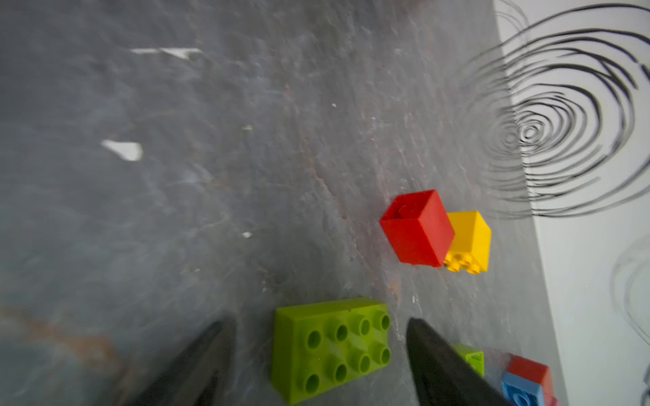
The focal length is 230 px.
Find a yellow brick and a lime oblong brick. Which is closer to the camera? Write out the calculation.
Yellow brick: at (469, 243), depth: about 18.7 cm
Lime oblong brick: at (330, 348), depth: about 10.9 cm
Comparison: 10.9 < 18.7
Closer to the camera: lime oblong brick
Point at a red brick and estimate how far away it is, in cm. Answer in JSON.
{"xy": [417, 228], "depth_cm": 14.6}
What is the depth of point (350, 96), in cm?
16.3
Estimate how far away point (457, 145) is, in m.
0.263
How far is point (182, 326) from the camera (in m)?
0.090
